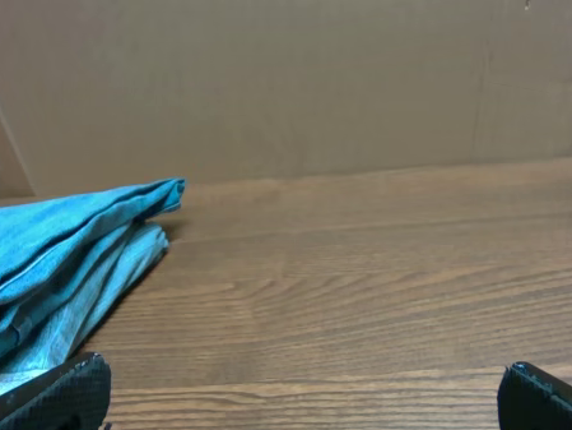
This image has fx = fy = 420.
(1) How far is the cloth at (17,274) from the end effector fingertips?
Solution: roughly 0.273 m
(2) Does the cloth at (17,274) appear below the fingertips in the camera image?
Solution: no
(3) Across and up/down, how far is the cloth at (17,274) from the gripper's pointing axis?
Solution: left 0.200 m and down 0.079 m
